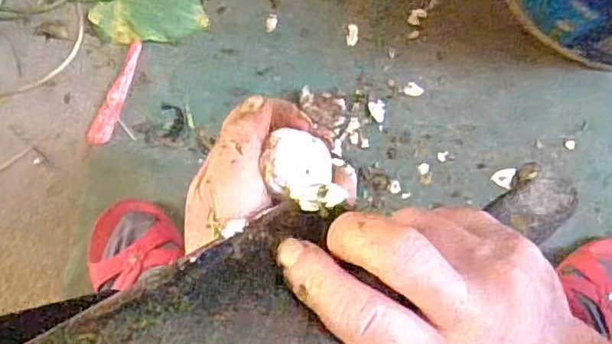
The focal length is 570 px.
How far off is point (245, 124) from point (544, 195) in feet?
0.473

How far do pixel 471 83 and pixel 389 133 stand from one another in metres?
0.093

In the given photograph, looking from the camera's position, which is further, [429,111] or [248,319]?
[429,111]

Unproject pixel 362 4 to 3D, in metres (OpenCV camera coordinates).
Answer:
(0.054, -0.161, 0.552)

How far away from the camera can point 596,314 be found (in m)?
0.480

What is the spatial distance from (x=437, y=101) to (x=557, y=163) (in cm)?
12.6

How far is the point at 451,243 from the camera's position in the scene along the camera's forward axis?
0.682 feet

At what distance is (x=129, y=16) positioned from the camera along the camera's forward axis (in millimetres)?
547

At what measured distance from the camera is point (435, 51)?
54.7cm

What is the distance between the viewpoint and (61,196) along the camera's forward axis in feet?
1.748

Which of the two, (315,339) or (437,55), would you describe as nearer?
(315,339)

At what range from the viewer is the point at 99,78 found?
544 millimetres

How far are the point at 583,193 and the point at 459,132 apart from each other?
131mm

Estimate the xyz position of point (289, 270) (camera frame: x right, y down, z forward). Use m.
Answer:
(-0.006, 0.035, 0.205)

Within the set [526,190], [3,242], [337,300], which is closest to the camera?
[337,300]

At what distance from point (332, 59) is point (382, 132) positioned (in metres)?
0.086

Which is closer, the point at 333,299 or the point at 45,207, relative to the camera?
the point at 333,299

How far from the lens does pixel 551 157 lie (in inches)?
21.10

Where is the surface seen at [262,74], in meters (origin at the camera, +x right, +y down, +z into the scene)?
(-0.042, -0.093, 0.545)

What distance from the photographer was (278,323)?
197 millimetres

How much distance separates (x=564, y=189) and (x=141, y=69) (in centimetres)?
40.1

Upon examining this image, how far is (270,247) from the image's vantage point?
21.7cm

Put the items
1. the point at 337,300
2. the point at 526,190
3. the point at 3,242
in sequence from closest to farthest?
the point at 337,300 < the point at 526,190 < the point at 3,242
